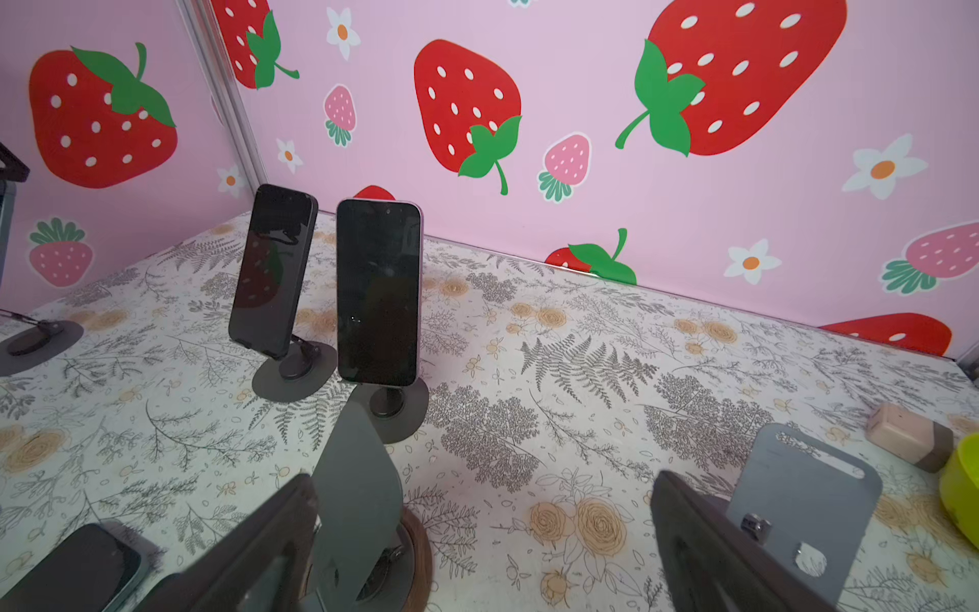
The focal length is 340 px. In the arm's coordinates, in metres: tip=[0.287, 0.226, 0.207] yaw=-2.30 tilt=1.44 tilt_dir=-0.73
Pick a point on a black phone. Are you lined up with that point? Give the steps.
Black phone: pixel (283, 211)
Where the gripper would land, going straight down: below the image
Error right in the image ≈ -0.183 m
Error up in the image ≈ 0.262 m
Image right, in the arm's axes = (cos(yaw), sin(yaw)) = (cos(-2.30), sin(-2.30)) = (-0.666, -0.746)
Image up, in the arm's axes = (-sin(yaw), cos(yaw)) = (0.746, -0.666)
Move = error right × image right + error up × image up = -0.183 × (-0.666, -0.746) + 0.262 × (0.746, -0.666) = (0.317, -0.038) m
New position = tip + move = (0.287, 0.226) + (0.317, -0.038) = (0.604, 0.188) m
Distance to move = √(0.317² + (-0.038)²) = 0.319 m
Lined up (within 0.02 m)? 0.319 ≥ 0.02, so no
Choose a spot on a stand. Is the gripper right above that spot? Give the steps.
Stand: pixel (287, 379)
Where the gripper would land, going straight down: below the image
Error right in the image ≈ -0.204 m
Error up in the image ≈ 0.213 m
Image right, in the arm's axes = (cos(yaw), sin(yaw)) = (cos(-2.30), sin(-2.30)) = (-0.666, -0.746)
Image up, in the arm's axes = (-sin(yaw), cos(yaw)) = (0.746, -0.666)
Move = error right × image right + error up × image up = -0.204 × (-0.666, -0.746) + 0.213 × (0.746, -0.666) = (0.295, 0.010) m
New position = tip + move = (0.287, 0.226) + (0.295, 0.010) = (0.582, 0.236) m
Distance to move = √(0.295² + 0.010²) = 0.295 m
Lined up (within 0.02 m)? 0.295 ≥ 0.02, so no
